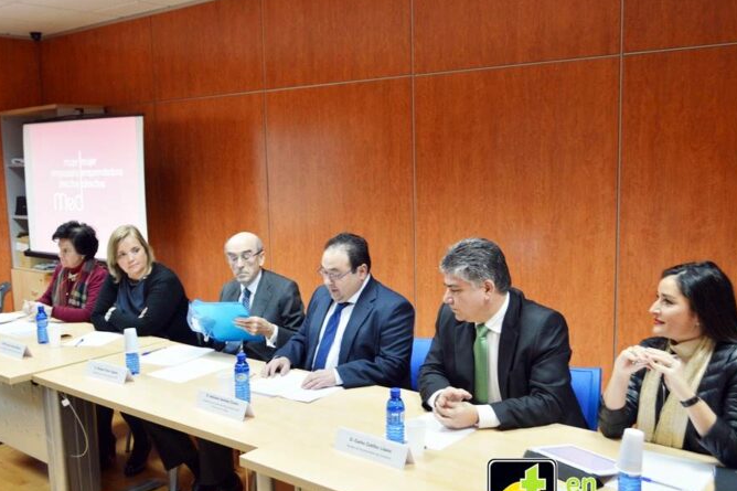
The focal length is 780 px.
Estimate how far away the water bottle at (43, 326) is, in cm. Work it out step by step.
Edges: (40, 304), (43, 344)
True size ≈ 19.6 cm
Size in pixels = √((43 - 40)² + (344 - 304)²) = 40 px
Distance from the camera = focal length × true size / size in pixels = 780 × 19.6 / 40 = 382.2 cm
